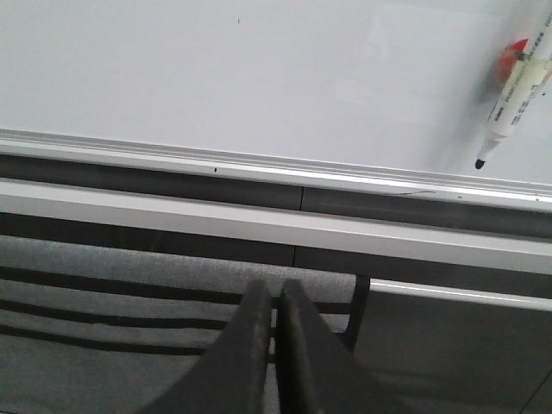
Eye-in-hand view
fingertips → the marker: 19 cm
